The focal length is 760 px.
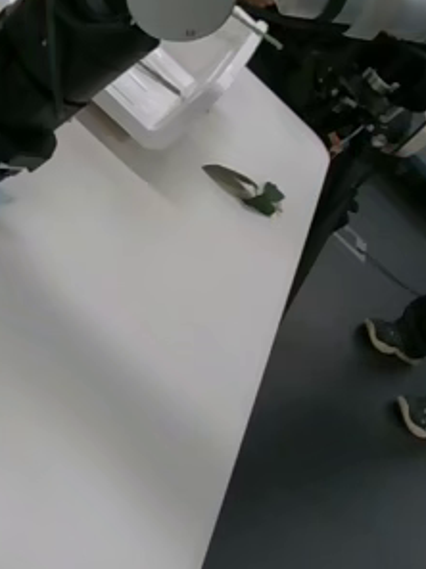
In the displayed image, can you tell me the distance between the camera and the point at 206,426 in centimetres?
62.6

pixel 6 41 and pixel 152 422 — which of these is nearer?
pixel 6 41

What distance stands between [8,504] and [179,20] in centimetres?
30.9

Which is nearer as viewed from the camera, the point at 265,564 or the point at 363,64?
the point at 363,64

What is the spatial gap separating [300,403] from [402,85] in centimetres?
110.6

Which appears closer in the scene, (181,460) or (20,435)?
(20,435)

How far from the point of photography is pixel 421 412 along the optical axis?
7.918ft

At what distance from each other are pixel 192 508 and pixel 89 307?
0.169 m

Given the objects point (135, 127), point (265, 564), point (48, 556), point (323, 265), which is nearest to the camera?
point (48, 556)

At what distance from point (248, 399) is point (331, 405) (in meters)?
1.569

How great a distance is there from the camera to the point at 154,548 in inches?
20.59

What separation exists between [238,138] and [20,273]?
0.478 m

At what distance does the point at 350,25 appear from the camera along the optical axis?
0.528 metres

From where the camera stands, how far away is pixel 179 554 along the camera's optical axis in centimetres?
53.6

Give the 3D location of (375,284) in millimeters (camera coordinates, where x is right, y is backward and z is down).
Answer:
(587, -2843, -8)

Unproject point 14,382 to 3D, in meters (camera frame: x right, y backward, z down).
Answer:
(-0.135, -0.515, 0.066)

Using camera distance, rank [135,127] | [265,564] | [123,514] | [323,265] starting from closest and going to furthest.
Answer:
[123,514]
[135,127]
[265,564]
[323,265]

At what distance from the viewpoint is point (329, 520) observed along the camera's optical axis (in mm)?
1919

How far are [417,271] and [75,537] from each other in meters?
2.856

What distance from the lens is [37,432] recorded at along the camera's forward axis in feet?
1.666

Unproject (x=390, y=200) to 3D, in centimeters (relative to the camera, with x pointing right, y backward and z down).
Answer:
(79.7, -346.6, -38.9)

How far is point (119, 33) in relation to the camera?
0.451m

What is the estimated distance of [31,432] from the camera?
1.654 ft
